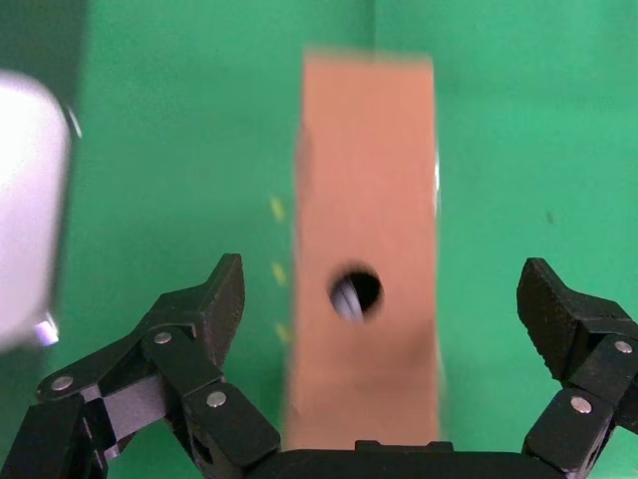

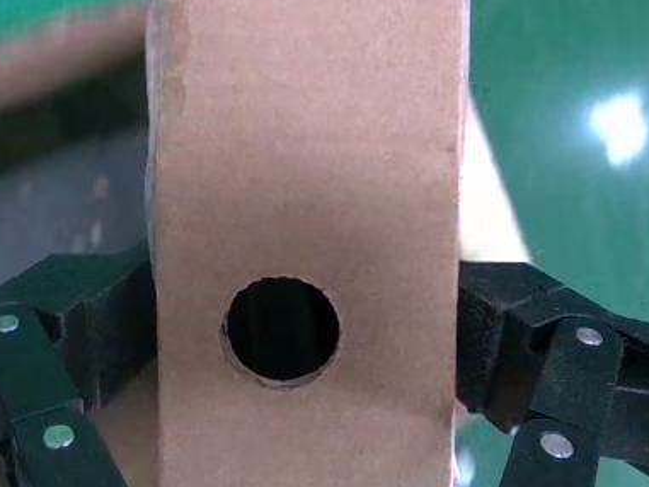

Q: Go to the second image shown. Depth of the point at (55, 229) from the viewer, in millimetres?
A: That's 574 mm.
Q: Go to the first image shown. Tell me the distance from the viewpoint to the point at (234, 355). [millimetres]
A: Looks like 391 mm.
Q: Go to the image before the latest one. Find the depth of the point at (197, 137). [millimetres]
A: Looks like 413 mm.
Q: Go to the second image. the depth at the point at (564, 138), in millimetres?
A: 709 mm.
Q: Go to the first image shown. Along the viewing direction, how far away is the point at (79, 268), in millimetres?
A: 399 mm from the camera.
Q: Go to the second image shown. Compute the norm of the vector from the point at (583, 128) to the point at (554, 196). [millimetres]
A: The distance is about 70 mm.
